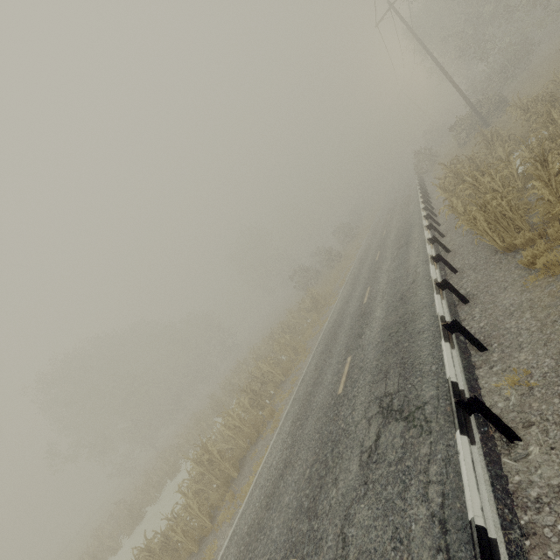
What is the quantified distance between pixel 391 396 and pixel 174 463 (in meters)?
20.6

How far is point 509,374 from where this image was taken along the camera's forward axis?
4.77m

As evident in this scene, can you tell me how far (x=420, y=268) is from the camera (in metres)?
11.2

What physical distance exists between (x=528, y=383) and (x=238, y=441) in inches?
440

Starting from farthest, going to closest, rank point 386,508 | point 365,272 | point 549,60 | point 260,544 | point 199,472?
point 549,60, point 365,272, point 199,472, point 260,544, point 386,508

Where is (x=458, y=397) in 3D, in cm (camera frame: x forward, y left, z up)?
(414, -265, -174)

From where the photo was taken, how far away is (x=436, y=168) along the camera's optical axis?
91.2 ft

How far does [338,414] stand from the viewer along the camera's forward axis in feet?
25.2

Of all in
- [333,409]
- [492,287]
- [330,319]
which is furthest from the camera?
[330,319]

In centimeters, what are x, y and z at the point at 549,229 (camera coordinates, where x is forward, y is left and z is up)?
(686, -659, 123)

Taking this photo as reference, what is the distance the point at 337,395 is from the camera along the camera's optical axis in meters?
8.56

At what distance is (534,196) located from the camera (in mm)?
8922

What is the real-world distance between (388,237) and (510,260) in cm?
1414

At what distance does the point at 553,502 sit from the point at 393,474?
7.21 ft

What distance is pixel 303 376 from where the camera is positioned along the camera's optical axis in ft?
42.3

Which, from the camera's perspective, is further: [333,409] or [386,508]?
[333,409]

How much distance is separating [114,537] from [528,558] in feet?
78.7

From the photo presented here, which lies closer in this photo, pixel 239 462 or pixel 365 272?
pixel 239 462

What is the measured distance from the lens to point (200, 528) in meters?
9.41

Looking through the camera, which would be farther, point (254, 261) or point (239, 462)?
point (254, 261)

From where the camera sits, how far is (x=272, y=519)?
6.55 metres
